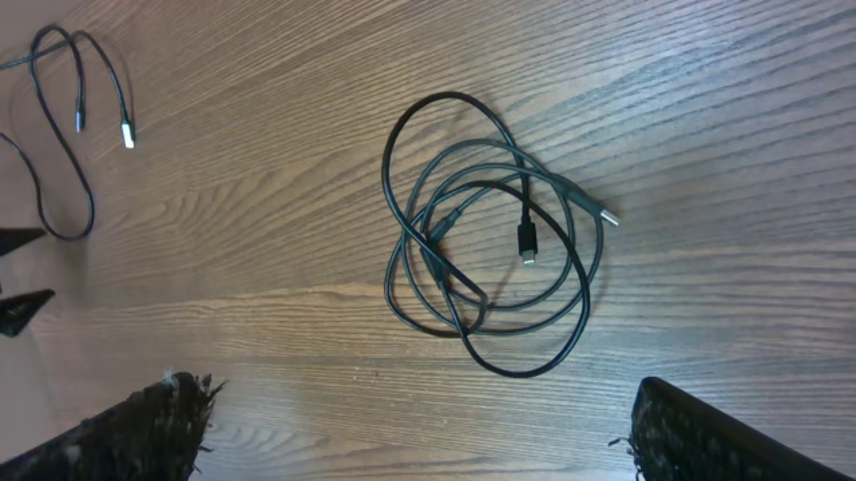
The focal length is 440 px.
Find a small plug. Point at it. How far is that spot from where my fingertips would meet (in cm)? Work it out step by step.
Where the fingertips would meet: pixel (423, 397), depth ≈ 9.5 cm
Small plug: pixel (527, 234), depth ≈ 30.5 cm
Forward = object depth - fingertip depth = 30.5 - 9.5 = 21.0 cm
Right of the fingertips ≈ 7.3 cm
Down from the fingertips ≈ -3.8 cm
Distance = √(forward² + right² + down²) = √(21.0² + 7.3² + (-3.8)²) = 22.6 cm
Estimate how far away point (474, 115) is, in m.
0.322
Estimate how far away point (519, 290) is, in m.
0.331
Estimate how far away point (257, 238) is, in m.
0.451
